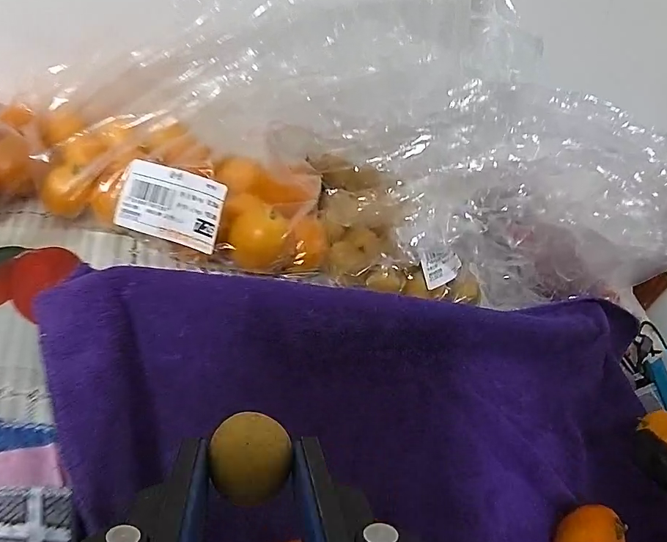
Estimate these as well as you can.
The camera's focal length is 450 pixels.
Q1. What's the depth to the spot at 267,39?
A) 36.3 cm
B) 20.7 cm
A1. B) 20.7 cm

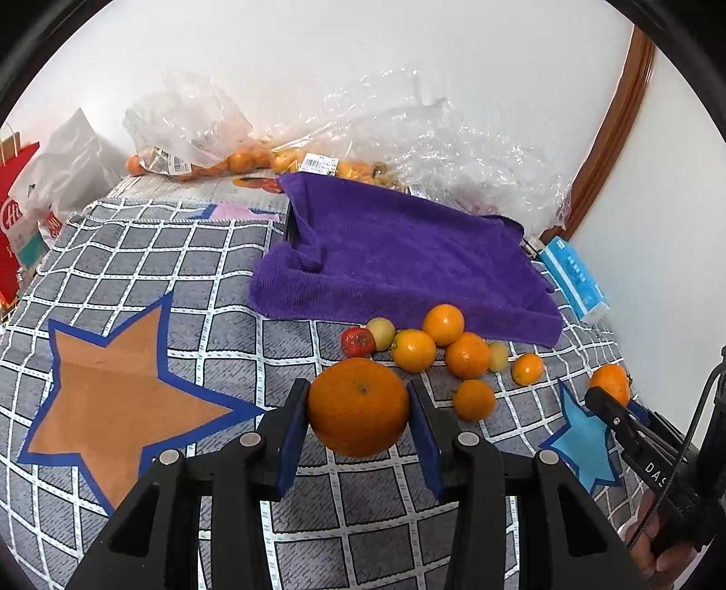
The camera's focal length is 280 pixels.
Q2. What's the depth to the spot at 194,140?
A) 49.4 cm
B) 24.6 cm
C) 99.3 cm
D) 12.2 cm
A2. B) 24.6 cm

